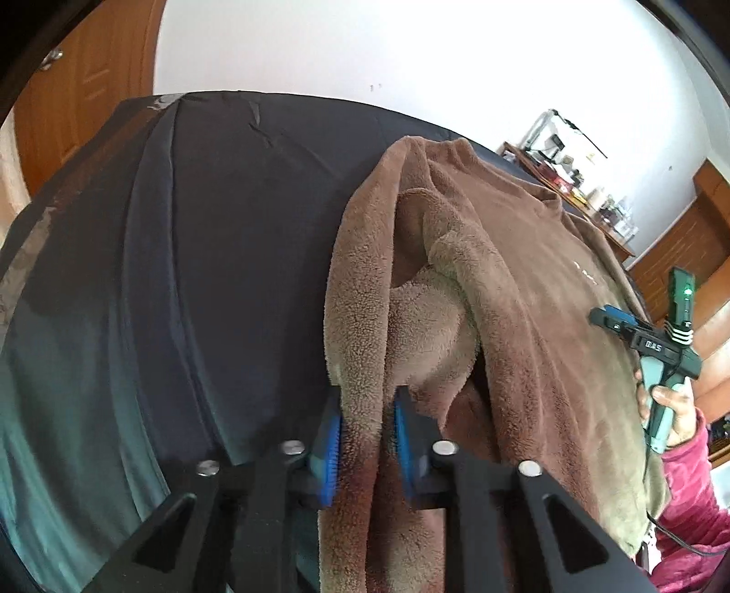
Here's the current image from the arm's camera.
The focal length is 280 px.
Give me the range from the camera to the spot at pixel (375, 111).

15.1 in, roughly.

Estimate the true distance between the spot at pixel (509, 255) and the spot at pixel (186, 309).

It comes to 10.5 in.

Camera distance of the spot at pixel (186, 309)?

Roughly 4.8 in.

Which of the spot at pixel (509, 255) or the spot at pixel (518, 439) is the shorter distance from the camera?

The spot at pixel (518, 439) is in front.

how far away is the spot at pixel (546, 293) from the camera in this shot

Somewhere near 9.3 in.

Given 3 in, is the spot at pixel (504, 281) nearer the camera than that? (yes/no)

no

